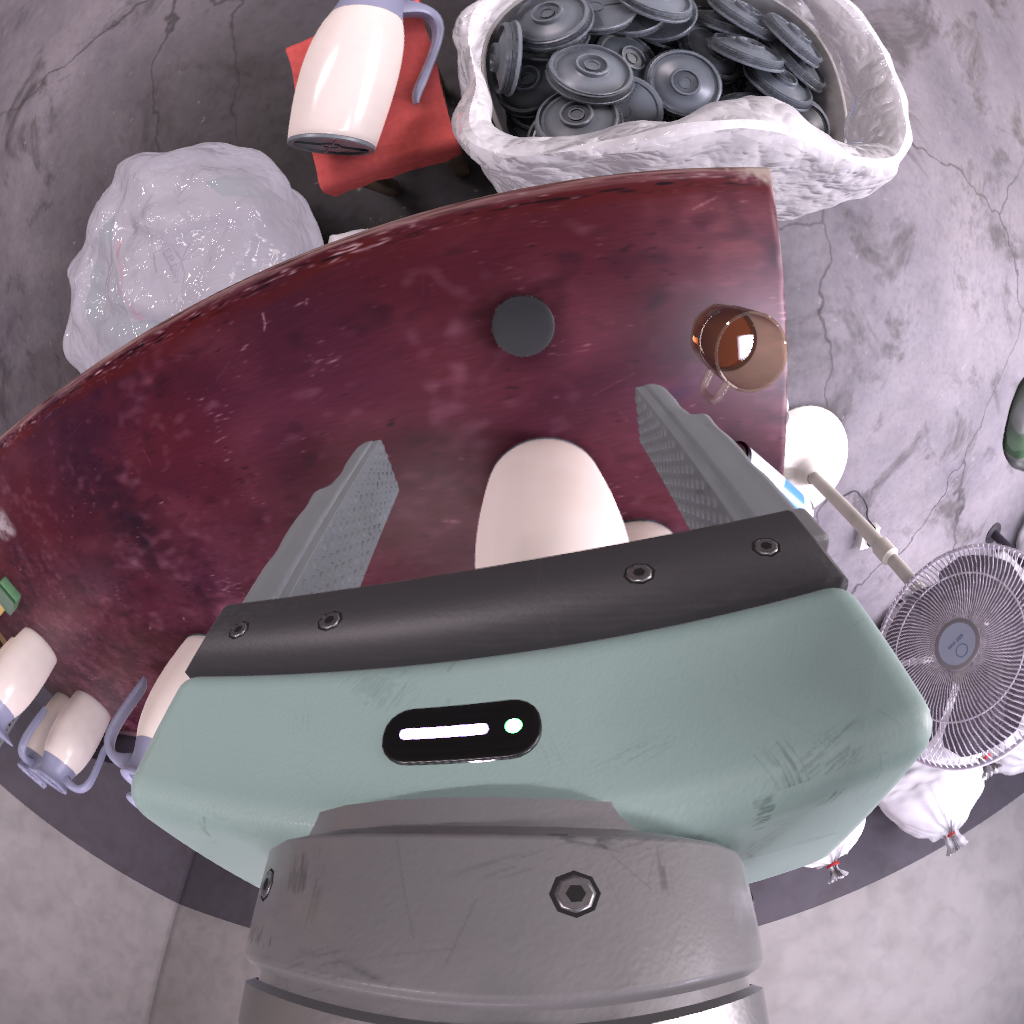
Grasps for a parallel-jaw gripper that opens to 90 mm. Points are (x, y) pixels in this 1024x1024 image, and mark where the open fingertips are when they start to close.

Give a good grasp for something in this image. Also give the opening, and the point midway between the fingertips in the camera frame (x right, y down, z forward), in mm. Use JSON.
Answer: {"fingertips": [[481, 328], [563, 318]], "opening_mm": 79, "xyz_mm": [10, -180, 431]}

